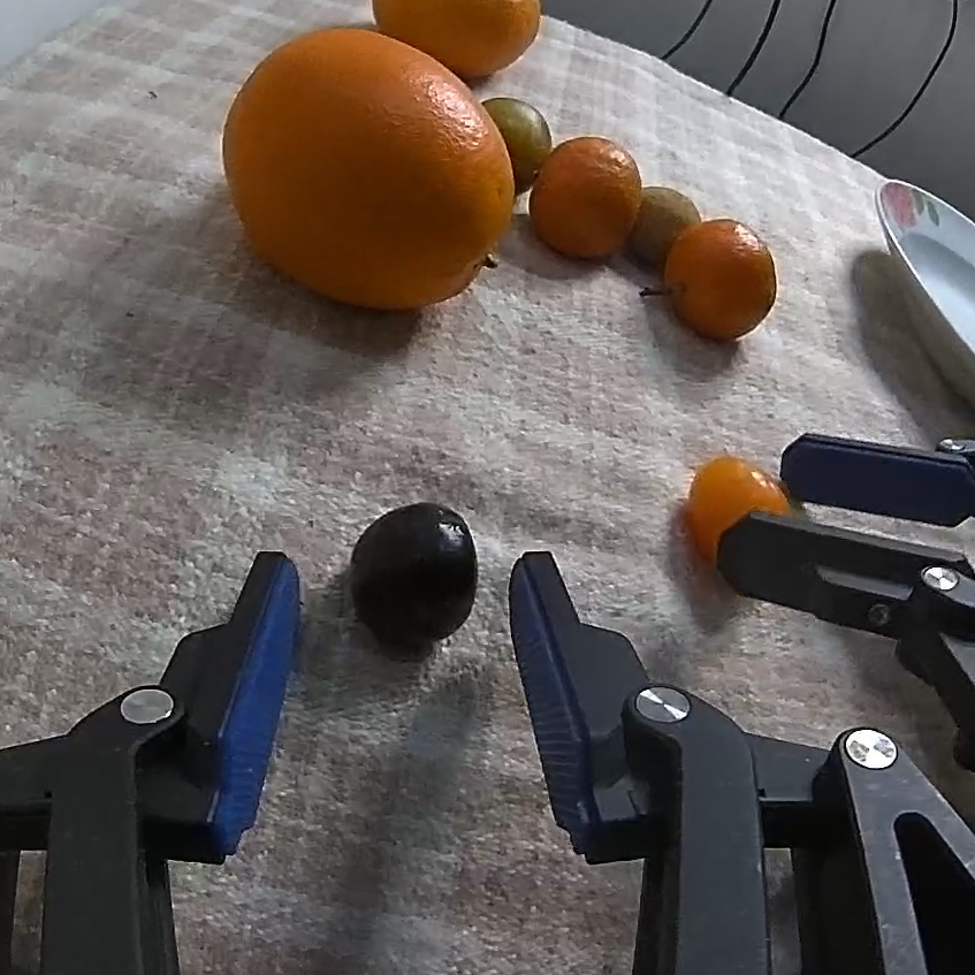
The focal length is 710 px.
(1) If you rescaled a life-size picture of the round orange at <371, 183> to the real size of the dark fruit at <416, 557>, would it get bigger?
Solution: no
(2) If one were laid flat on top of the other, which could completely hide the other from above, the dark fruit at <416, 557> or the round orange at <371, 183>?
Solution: the round orange
